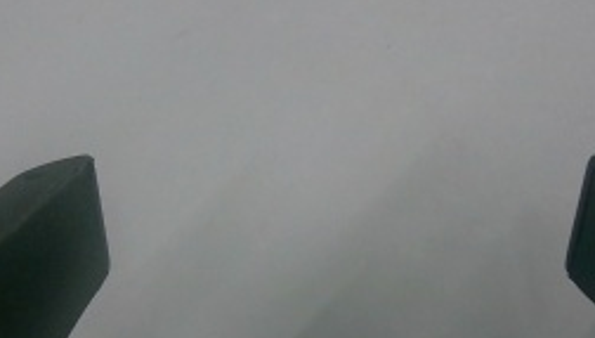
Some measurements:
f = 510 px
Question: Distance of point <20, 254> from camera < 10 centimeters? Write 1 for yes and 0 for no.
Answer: 1

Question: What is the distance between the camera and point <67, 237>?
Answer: Point <67, 237> sits about 8.2 centimeters away.

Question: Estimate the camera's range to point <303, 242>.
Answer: Estimated at 13.8 centimeters.

